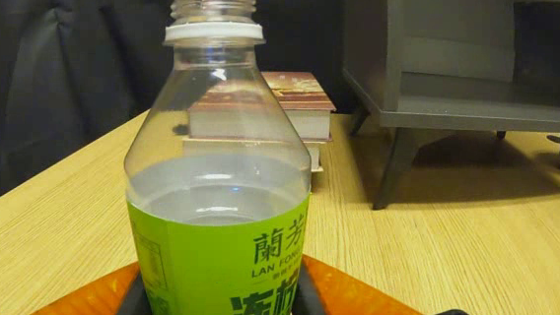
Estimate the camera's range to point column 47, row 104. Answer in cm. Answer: approx. 61.2 centimetres
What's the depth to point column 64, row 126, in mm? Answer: approx. 672 millimetres
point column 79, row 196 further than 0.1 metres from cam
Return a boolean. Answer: true
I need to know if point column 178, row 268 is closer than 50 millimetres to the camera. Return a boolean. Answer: false
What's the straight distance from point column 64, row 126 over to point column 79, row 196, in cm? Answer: approx. 49.6 centimetres
